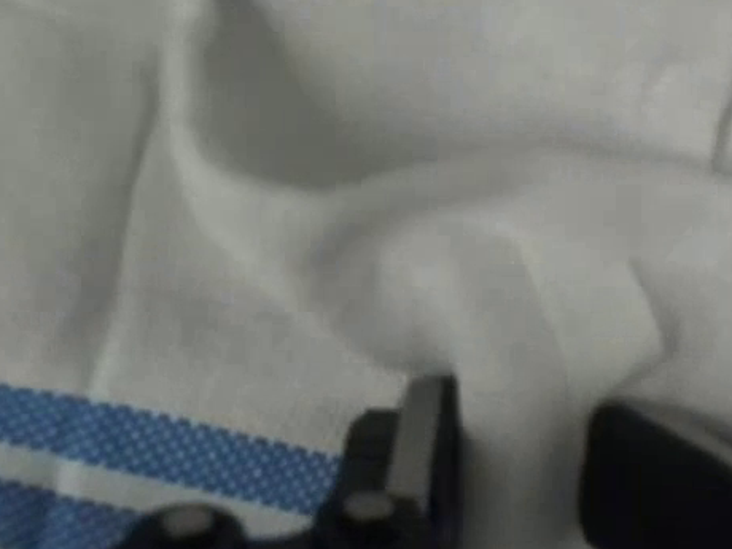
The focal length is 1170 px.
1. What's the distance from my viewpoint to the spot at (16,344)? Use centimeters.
It's about 16 cm away.
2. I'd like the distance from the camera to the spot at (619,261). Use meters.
The spot at (619,261) sits about 0.16 m away.
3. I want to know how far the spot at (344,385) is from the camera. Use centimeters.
It's about 16 cm away.
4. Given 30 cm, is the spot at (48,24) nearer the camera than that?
yep
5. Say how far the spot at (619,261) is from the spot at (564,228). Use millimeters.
I get 9 mm.
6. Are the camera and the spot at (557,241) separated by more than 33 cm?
nope
